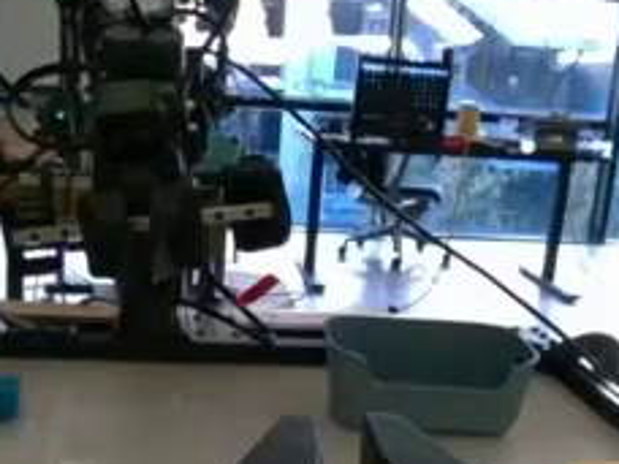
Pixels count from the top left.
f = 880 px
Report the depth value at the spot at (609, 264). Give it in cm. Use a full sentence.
From where the picture was taken, the spot at (609, 264) is about 468.6 centimetres away.
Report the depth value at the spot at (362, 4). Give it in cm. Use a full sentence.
From where the picture was taken, the spot at (362, 4) is about 461.7 centimetres away.
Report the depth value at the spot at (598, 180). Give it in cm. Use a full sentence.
From where the picture was taken, the spot at (598, 180) is about 477.4 centimetres away.
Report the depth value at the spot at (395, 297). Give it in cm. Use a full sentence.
From where the picture was taken, the spot at (395, 297) is about 385.3 centimetres away.
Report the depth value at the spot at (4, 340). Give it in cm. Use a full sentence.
From where the picture was taken, the spot at (4, 340) is about 72.1 centimetres away.
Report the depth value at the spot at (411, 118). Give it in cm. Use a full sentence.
From where the picture was taken, the spot at (411, 118) is about 419.4 centimetres away.
